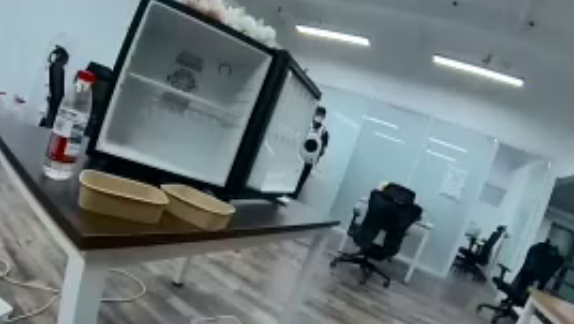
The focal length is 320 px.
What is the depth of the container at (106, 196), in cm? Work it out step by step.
True size ≈ 15.9 cm
Opposite edges: (79, 188), (165, 206)
Apparent size = √((165 - 79)² + (206 - 188)²) = 88 px
Depth = focal length × true size / apparent size = 320 × 15.9 / 88 = 57.8 cm
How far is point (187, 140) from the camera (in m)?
1.106
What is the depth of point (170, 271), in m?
1.991
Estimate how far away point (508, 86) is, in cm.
460.2
